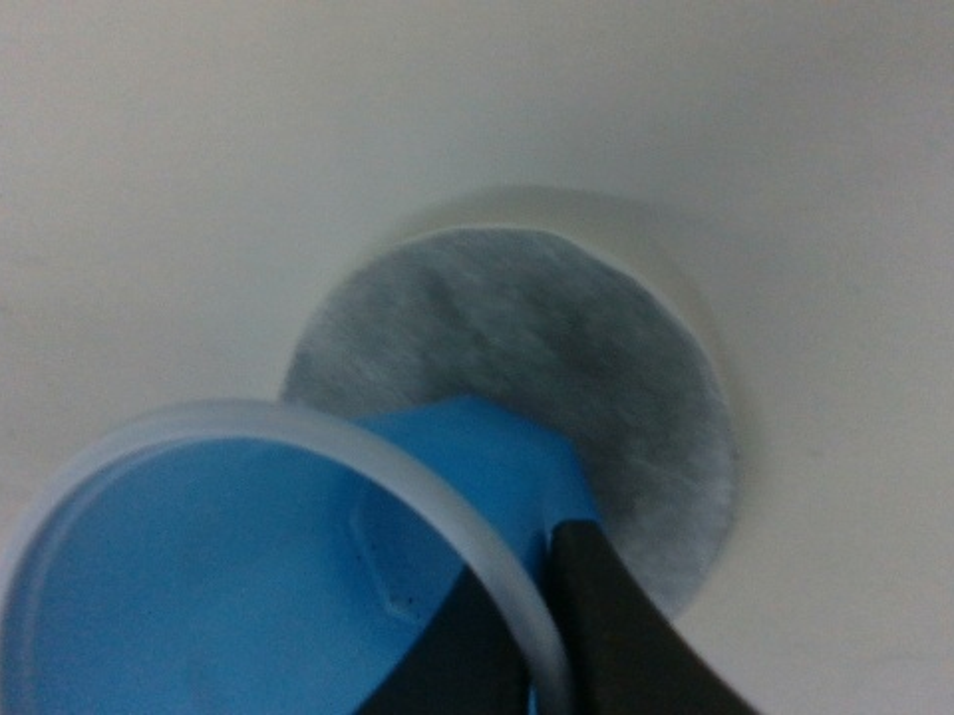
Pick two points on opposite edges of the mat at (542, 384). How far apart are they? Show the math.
Actual size ~ 8.0 cm
Edge pixels: (351, 277), (737, 494)
Size in the image = sqrt((737 - 351)**2 + (494 - 277)**2) = 443 px
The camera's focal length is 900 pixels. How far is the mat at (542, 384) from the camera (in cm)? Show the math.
Distance = focal length * actual size / size in the image = 900 * 8.0 / 443 = 16.3 cm
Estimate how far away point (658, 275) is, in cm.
16.3
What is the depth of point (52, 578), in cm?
16.7
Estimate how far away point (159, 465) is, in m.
0.174
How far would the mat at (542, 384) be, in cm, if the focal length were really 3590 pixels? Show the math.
Distance = focal length * actual size / size in the image = 3590 * 8.0 / 443 = 64.8 cm
